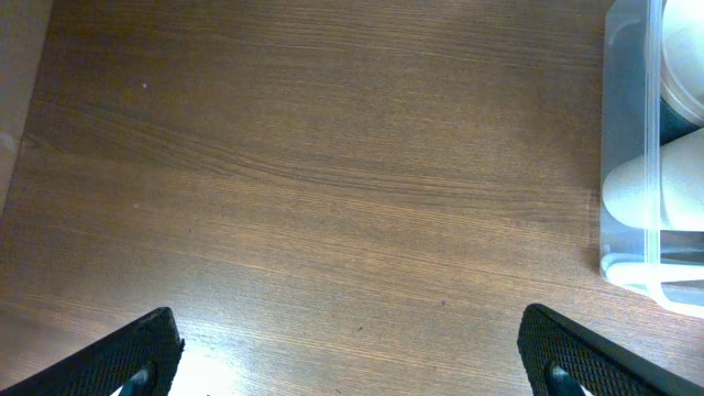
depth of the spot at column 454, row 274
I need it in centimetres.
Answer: 38.3 centimetres
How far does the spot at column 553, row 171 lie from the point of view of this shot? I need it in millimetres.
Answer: 380 millimetres
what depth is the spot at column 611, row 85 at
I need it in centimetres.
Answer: 36.6 centimetres
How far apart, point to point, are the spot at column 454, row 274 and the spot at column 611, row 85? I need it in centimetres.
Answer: 25.4 centimetres
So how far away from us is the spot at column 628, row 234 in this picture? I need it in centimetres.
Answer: 35.6 centimetres
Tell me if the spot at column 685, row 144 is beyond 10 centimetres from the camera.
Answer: yes
